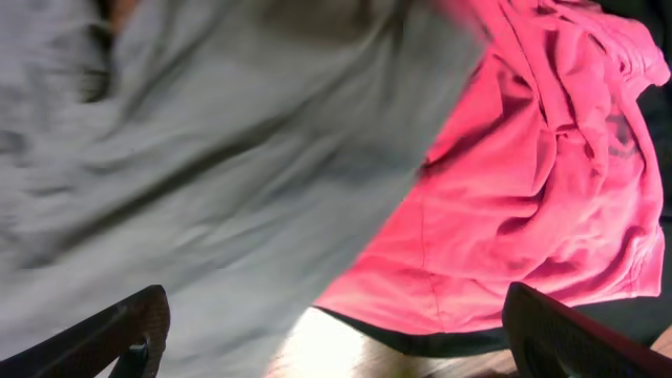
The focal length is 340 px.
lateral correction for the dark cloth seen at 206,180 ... Left
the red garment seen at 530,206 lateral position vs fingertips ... Right 15.3 centimetres
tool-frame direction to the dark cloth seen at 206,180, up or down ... Down
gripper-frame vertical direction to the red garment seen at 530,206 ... Down
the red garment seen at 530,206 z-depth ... 26.4 centimetres
